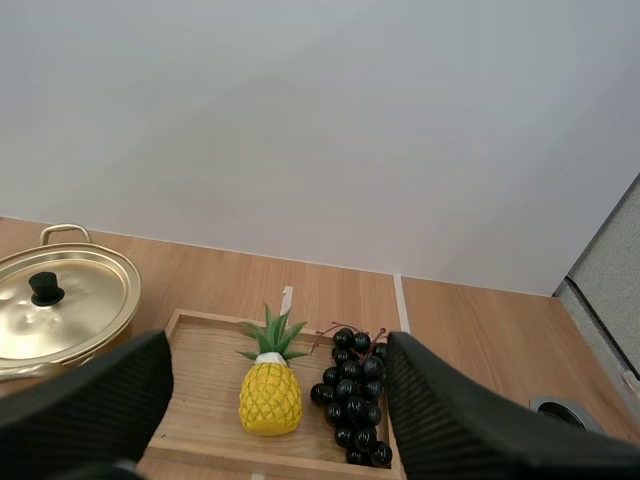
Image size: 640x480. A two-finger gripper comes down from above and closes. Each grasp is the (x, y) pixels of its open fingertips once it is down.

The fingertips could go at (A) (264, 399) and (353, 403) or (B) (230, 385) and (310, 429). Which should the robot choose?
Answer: B

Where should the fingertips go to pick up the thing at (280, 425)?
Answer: [[236, 377], [304, 385]]

